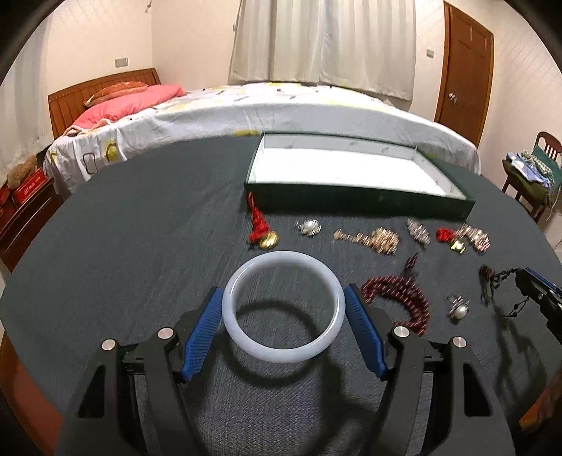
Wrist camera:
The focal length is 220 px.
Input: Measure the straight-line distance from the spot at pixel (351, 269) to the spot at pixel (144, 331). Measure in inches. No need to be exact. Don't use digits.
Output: Seven inches.
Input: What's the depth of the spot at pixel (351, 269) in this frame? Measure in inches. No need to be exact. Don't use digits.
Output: Seven inches.
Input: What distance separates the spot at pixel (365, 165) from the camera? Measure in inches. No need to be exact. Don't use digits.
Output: Fourteen inches.
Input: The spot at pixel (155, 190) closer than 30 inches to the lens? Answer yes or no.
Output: Yes.
